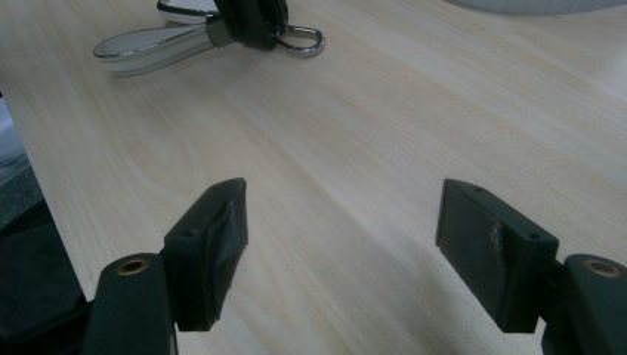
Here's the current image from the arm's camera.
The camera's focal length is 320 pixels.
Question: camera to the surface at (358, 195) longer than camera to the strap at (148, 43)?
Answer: nope

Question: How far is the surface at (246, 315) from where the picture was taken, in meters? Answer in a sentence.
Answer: Along the camera's viewing axis, the surface at (246, 315) is 0.125 m out.

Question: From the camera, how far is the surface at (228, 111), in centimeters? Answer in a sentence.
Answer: From the lens, the surface at (228, 111) is about 17.9 cm away.

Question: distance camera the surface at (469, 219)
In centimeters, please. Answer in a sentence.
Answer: The surface at (469, 219) appears at a camera distance of 8.2 cm.

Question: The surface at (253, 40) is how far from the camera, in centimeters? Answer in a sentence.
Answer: Along the camera's viewing axis, the surface at (253, 40) is 19.0 cm out.

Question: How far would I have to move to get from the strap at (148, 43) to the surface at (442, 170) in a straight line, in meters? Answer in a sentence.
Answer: Measured point to point, the strap at (148, 43) and the surface at (442, 170) are 0.191 m apart.

